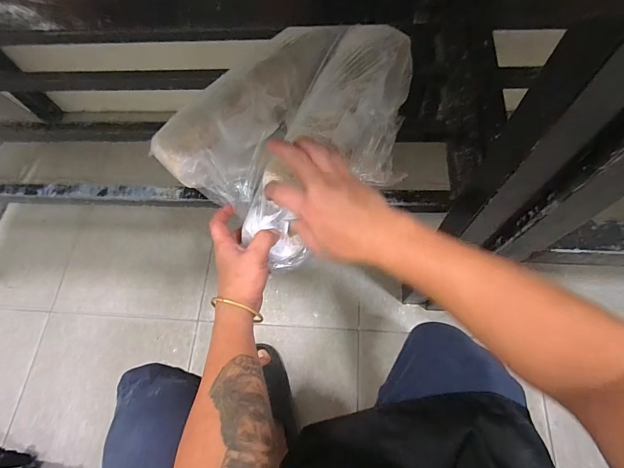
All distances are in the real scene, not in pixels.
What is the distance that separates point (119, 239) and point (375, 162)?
0.793 metres

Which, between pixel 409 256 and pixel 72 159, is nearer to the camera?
pixel 409 256

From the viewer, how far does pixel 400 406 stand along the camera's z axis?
1.532ft

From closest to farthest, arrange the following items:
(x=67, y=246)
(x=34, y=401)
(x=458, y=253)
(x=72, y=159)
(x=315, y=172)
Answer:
(x=458, y=253)
(x=315, y=172)
(x=34, y=401)
(x=67, y=246)
(x=72, y=159)

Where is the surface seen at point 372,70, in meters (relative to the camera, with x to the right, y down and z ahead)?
(0.083, -0.224, 0.482)

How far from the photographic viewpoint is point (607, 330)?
27.4 centimetres

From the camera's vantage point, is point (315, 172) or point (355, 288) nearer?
point (315, 172)

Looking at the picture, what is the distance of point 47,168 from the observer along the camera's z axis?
3.661ft

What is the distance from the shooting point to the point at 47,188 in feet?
1.784

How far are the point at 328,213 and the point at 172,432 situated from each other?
0.263 metres

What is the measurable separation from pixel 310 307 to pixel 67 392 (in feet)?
1.963

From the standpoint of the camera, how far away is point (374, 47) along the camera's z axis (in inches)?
19.50

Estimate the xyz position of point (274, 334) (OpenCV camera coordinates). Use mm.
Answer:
(-92, 243, 872)

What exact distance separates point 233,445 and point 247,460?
0.018 metres

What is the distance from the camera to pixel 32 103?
1084 mm

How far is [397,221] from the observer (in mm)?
354

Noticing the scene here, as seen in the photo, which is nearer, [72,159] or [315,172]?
[315,172]

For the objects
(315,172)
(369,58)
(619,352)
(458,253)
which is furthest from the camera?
(369,58)

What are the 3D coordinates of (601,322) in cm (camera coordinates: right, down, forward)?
(22.5, 6.8, 27.9)

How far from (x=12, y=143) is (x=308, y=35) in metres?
1.036

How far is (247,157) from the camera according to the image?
1.651ft

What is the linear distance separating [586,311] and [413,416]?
259mm

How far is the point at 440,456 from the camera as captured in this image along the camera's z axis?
0.423 m
